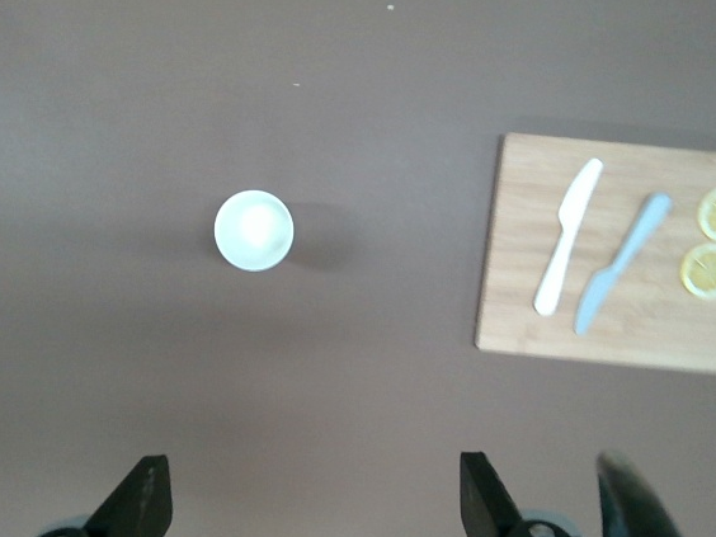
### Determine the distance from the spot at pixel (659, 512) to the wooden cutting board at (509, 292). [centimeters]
45.8 centimeters.

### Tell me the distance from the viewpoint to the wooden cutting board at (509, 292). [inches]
21.5 inches.

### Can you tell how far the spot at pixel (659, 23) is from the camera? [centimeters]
52.2 centimeters.

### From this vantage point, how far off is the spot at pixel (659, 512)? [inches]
4.0 inches.

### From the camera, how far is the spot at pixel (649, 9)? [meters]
0.520 meters.

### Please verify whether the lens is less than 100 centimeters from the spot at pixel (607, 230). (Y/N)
Y.

